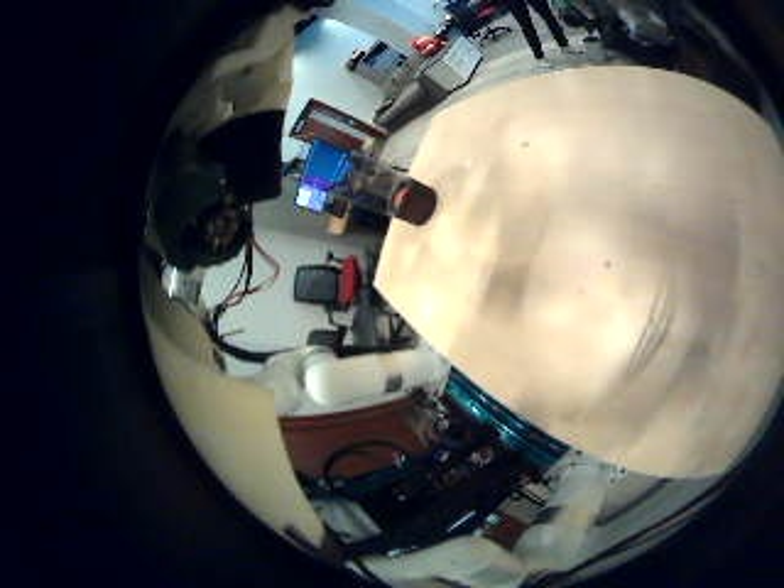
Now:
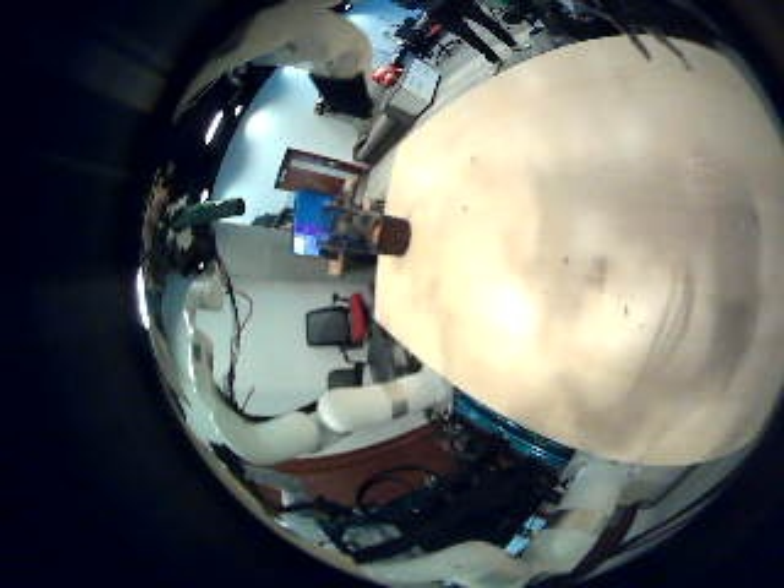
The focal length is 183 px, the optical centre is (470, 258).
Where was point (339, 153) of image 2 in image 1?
[360, 113]
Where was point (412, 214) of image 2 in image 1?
[438, 185]
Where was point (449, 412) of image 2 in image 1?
[439, 394]
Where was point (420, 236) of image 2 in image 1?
[441, 209]
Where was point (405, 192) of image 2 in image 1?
[433, 162]
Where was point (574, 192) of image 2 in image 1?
[623, 201]
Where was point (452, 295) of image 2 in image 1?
[473, 275]
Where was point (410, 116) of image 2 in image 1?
[442, 90]
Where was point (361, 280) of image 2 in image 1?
[359, 244]
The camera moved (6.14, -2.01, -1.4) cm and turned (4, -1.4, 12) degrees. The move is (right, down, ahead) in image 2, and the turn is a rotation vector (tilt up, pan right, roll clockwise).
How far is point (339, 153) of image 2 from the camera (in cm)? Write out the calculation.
Same point in image 1: (360, 113)
Lens distortion: too large to triangulate
Depth ≈ 307.1 cm
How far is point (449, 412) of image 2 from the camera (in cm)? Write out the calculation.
Same point in image 1: (439, 394)
Lens distortion: too large to triangulate
Depth ≈ 42.1 cm
